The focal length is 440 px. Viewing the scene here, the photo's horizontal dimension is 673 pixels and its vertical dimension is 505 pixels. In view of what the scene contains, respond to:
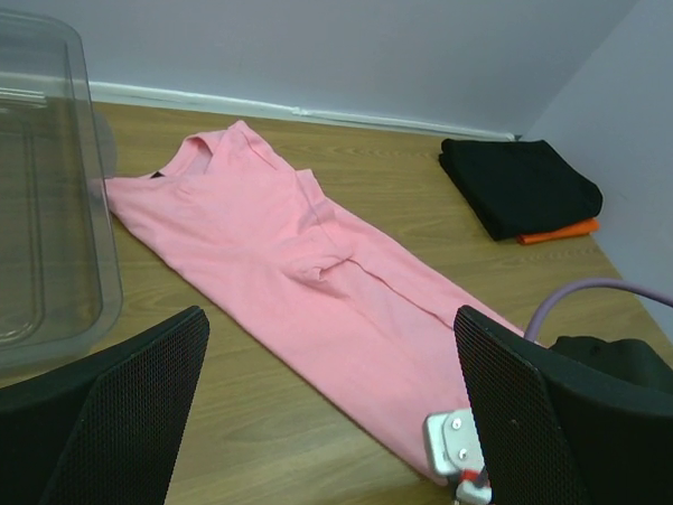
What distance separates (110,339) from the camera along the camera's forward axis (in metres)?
0.402

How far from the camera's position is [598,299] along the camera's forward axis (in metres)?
0.723

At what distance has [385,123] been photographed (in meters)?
0.818

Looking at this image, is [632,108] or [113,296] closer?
[113,296]

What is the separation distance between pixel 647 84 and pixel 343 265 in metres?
0.666

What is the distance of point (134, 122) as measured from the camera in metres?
0.575

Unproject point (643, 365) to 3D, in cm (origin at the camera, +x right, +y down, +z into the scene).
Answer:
(18.1, 6.7, 25.1)

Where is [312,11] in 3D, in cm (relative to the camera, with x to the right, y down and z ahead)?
(-3.3, -33.8, 61.9)

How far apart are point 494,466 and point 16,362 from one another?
1.053 ft

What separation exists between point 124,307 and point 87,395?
37.8cm

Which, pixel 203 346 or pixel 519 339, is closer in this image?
pixel 519 339

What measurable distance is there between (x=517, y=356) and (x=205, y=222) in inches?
18.59

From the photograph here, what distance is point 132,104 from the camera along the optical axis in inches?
23.58

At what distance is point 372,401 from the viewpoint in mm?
457

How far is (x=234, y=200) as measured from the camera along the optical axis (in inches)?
21.94

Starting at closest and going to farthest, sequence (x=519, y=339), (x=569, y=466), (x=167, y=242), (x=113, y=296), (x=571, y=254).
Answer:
1. (x=569, y=466)
2. (x=519, y=339)
3. (x=113, y=296)
4. (x=167, y=242)
5. (x=571, y=254)

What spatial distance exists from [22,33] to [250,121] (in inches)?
10.99

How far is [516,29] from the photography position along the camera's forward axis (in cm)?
75.6

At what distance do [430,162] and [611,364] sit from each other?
570 mm

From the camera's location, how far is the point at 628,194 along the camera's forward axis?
801 mm

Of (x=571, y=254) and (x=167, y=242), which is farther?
(x=571, y=254)

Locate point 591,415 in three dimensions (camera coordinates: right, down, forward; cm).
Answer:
(3.9, 2.5, 6.4)

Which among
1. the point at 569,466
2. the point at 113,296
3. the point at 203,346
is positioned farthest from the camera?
the point at 113,296
